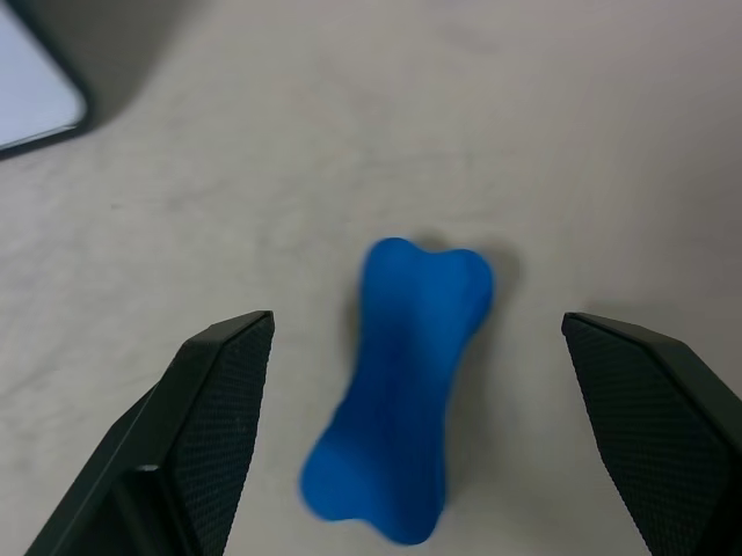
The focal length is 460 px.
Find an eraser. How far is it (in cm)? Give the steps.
Pixel: (399, 394)
Edges: (363, 520), (443, 252)
Span in pixels = √((443 − 363)² + (520 − 252)²) = 280 px
Actual span ≈ 6.7 cm
Distance = focal length × actual span / span in pixels = 460 × 6.7 / 280 = 11.0 cm
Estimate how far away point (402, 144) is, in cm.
14.2
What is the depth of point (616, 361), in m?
0.081
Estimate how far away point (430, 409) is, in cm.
10.6
